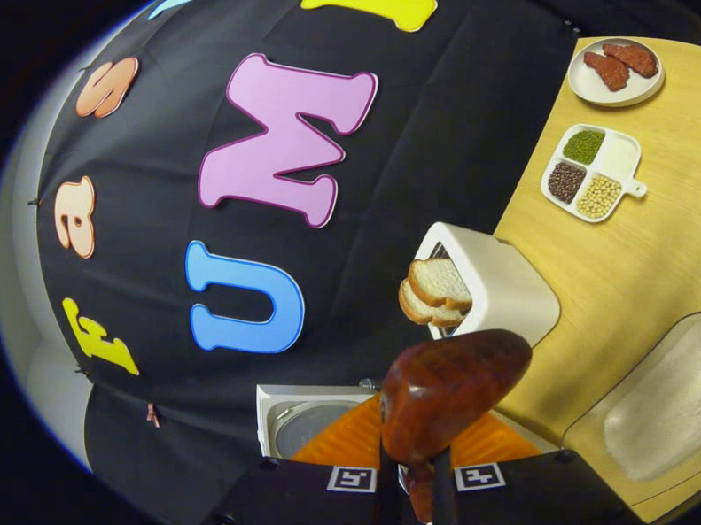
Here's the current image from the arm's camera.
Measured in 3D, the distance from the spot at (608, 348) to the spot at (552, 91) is 26.9 inches.
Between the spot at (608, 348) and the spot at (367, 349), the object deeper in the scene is the spot at (367, 349).
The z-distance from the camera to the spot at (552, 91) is 17.8 inches.
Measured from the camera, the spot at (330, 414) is 14.1 inches away.
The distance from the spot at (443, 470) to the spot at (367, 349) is 26.6 inches.
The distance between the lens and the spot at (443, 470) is 2.5 inches.
